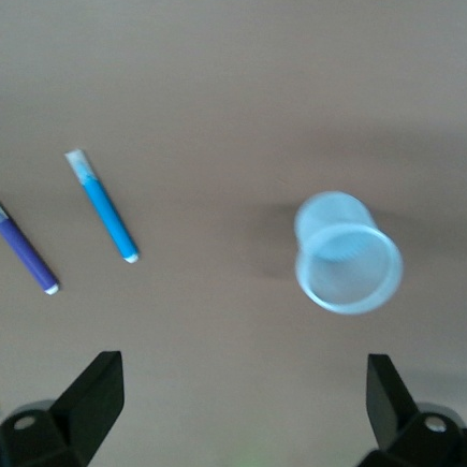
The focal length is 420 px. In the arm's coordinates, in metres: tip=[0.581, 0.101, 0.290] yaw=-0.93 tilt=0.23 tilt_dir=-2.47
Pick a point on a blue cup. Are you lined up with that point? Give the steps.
Blue cup: pixel (348, 256)
Spot straight below the gripper: (262, 175)
Offset right in the picture: about 0.096 m
Offset up in the picture: about -0.094 m
Picture right, in the arm's axes = (cos(yaw), sin(yaw)) = (cos(-0.93), sin(-0.93)) = (0.598, -0.802)
Picture up, in the arm's axes = (-sin(yaw), cos(yaw)) = (0.802, 0.598)
Move = offset right * picture right + offset up * picture up = 0.096 * (0.598, -0.802) + (-0.094) * (0.802, 0.598) = (-0.018, -0.133) m
New position = tip + move = (0.581, 0.101) + (-0.018, -0.133) = (0.563, -0.032) m
Distance to move = sqrt((-0.018)^2 + (-0.133)^2) = 0.134 m
Lined up (within 0.02 m)? 0.134 >= 0.02, so no
